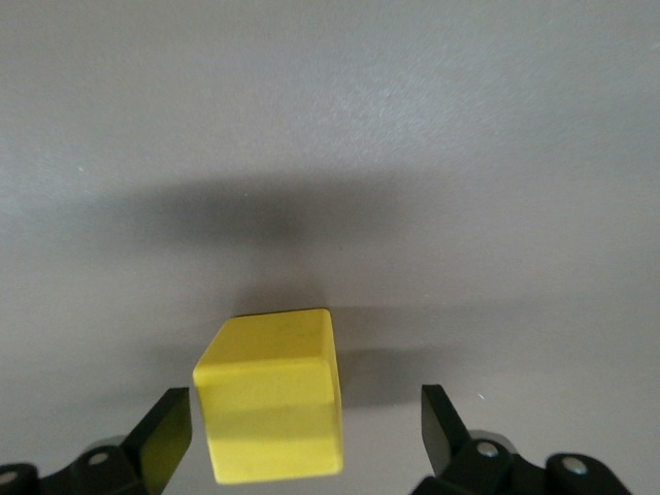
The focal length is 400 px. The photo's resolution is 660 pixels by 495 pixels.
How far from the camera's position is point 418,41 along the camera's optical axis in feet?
0.526

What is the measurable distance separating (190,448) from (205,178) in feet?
0.454

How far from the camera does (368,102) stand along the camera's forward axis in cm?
16.6

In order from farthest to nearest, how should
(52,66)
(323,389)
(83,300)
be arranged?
(83,300) > (52,66) > (323,389)

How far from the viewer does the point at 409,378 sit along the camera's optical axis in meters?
0.194

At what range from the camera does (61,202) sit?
0.177 metres

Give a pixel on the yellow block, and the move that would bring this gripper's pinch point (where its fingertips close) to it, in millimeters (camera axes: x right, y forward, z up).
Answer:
[274,408], offset (-10, -18, 1)

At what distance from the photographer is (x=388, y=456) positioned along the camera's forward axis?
0.204 meters

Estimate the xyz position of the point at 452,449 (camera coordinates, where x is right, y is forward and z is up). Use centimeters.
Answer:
(3.4, 11.3, -5.7)

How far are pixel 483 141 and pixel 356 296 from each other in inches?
3.43

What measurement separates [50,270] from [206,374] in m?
0.101

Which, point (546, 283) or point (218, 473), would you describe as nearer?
point (218, 473)

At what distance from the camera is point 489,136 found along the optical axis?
0.168m

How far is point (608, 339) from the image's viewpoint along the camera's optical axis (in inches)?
7.38

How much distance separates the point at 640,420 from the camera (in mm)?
197

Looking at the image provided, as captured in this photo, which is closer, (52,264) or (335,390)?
(335,390)

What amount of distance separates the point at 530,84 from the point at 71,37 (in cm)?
18.9

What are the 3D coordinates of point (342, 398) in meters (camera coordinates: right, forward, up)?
(0.005, 0.197, -0.074)
